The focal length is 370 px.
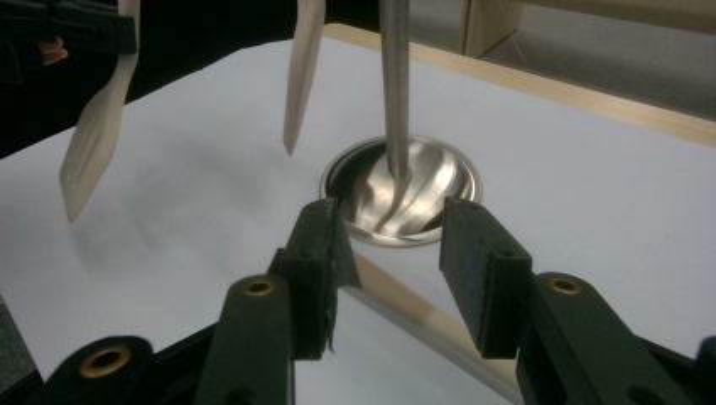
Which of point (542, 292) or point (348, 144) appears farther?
point (348, 144)

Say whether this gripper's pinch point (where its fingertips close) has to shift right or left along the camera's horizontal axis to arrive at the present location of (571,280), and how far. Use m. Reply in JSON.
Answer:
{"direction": "right", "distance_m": 0.033}

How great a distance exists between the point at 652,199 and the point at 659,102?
170.7 cm

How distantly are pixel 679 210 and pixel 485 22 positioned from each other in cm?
177.6

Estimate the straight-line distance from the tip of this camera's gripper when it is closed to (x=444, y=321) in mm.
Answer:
147

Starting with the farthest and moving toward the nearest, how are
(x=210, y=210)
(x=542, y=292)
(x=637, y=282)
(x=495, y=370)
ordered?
(x=210, y=210) > (x=637, y=282) > (x=495, y=370) > (x=542, y=292)

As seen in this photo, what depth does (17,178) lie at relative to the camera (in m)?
0.397

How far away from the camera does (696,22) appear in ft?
4.160

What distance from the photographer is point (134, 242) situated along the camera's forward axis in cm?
32.0

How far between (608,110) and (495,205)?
0.802ft

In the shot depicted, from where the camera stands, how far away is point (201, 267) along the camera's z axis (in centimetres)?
29.7

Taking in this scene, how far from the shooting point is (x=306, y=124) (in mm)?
427

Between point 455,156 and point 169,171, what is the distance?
29.4 centimetres

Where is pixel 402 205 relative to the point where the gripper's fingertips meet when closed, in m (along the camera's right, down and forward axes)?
(0.030, -0.004, 0.206)

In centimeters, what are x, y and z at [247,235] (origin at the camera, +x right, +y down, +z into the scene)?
(-9.5, 2.8, 31.6)

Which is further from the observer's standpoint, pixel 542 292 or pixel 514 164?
pixel 514 164

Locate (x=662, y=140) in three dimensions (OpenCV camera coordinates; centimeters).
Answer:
(29.9, -6.1, 35.7)

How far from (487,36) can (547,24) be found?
1.958 feet

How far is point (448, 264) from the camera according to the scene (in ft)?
0.314

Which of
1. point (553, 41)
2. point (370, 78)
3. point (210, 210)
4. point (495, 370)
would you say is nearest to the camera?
point (495, 370)

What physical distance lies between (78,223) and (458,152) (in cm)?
36.7

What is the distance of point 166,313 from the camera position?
0.887ft

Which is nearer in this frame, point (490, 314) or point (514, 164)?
point (490, 314)

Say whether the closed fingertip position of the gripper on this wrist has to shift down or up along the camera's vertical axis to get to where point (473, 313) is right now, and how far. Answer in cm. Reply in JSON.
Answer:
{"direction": "down", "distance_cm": 1.7}

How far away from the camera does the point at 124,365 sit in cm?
5.5

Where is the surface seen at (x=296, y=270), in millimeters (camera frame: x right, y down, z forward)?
(-12, 14, 73)

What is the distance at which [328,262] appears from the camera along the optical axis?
3.10 inches
